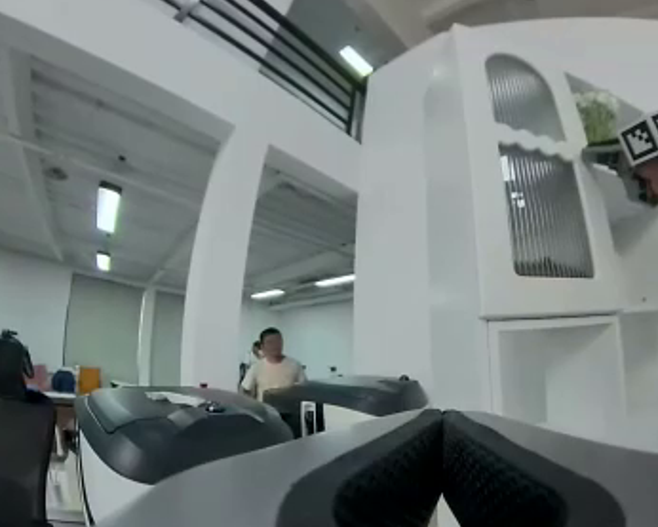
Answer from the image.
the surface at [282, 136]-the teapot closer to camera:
Teapot not visible
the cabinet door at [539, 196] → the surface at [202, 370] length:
56.6 in
